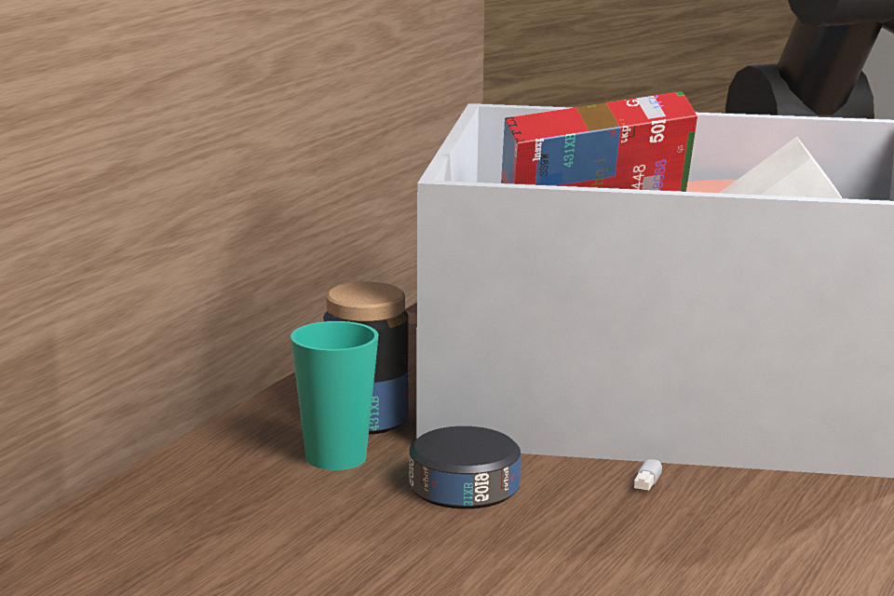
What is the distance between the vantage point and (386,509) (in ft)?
4.21

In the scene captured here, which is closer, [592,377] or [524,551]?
[524,551]

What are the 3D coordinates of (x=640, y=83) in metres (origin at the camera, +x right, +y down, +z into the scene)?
(0.565, -0.628, 5.045)

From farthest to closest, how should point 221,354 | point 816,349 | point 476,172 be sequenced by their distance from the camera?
point 221,354, point 476,172, point 816,349

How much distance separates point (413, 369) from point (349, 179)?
684 mm

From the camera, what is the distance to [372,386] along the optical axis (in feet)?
4.42

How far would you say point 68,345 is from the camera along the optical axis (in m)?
1.76

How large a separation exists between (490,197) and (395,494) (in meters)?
0.24

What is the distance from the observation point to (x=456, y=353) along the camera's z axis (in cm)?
136.8

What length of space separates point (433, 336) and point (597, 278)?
0.456 ft

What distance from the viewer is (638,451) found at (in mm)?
1371

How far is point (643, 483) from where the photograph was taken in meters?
1.31

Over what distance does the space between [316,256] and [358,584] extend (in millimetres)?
1027

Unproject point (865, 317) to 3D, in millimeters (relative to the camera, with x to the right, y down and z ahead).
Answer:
(318, 15, 1311)

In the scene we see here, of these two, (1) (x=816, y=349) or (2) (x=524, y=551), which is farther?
(1) (x=816, y=349)

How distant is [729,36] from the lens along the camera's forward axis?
526.7 cm

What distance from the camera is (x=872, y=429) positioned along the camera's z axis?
1.34 metres

